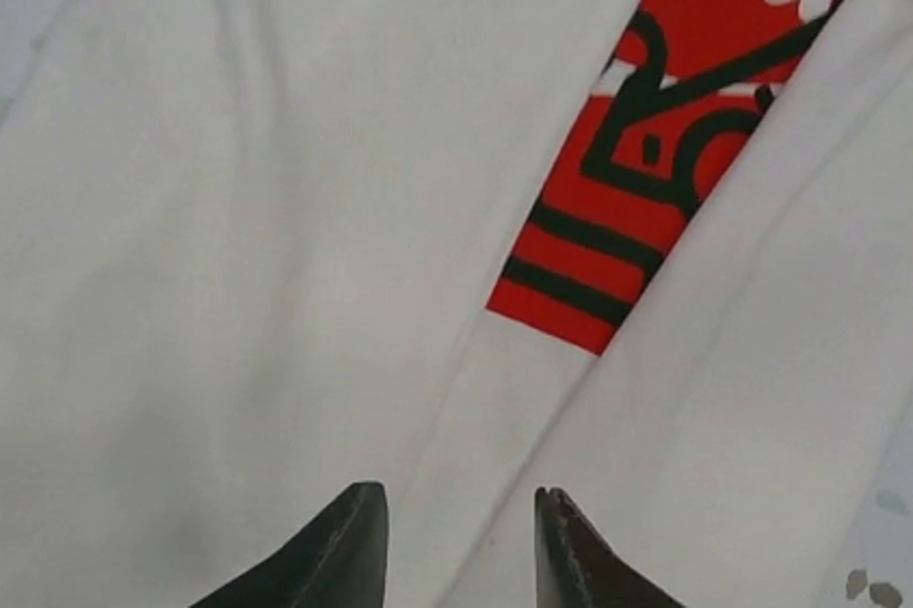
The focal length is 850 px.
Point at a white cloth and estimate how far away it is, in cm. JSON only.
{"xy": [195, 316], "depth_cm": 22.3}
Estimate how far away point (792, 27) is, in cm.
25.7
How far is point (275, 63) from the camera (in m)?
0.224
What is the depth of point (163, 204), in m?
0.220
